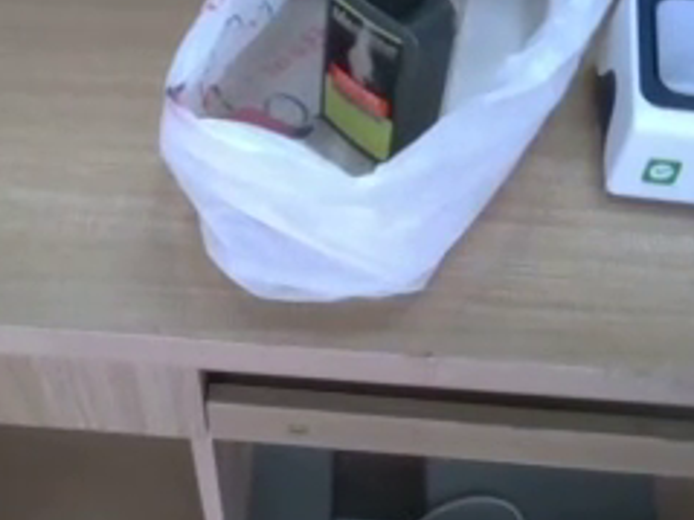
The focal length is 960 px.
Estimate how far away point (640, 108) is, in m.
0.477
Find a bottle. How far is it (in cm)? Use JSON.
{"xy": [390, 27], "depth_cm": 45.3}
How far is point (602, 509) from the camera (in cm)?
113.8
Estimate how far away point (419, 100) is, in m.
0.487
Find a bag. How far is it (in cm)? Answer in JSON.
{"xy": [320, 233], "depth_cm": 42.6}
